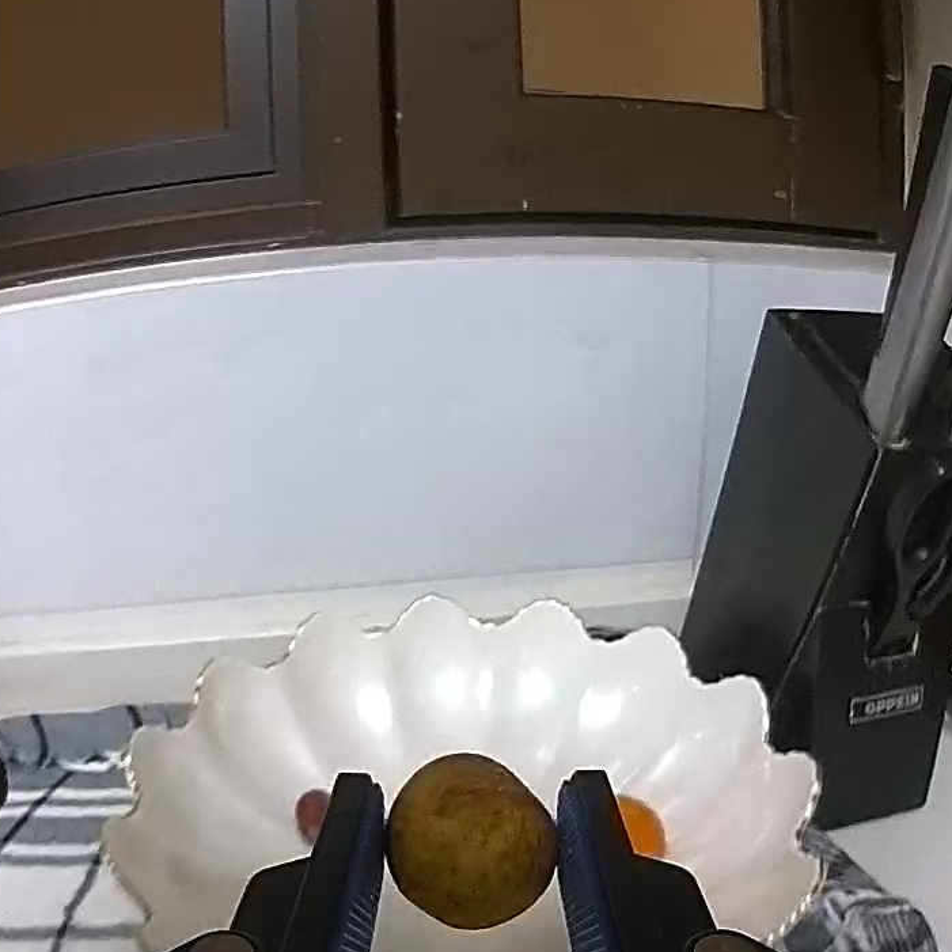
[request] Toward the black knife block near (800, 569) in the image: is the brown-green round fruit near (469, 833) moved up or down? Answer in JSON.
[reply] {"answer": "up"}
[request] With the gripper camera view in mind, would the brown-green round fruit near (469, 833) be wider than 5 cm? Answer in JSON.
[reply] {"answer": false}
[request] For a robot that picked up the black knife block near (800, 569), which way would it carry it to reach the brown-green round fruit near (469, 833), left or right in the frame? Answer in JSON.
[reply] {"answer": "left"}
